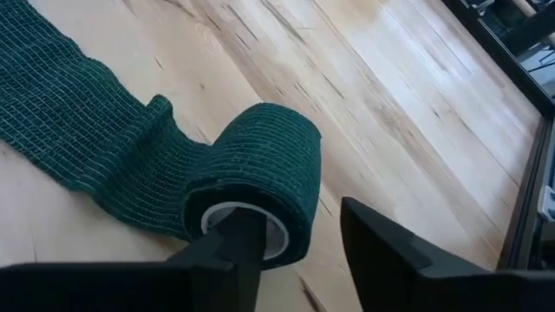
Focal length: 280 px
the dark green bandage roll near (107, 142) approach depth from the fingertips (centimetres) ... 1.6
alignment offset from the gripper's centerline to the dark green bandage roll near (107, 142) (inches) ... 3.3 to the left, then 0.8 up
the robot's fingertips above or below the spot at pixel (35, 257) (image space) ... above
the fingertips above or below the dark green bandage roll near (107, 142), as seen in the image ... below
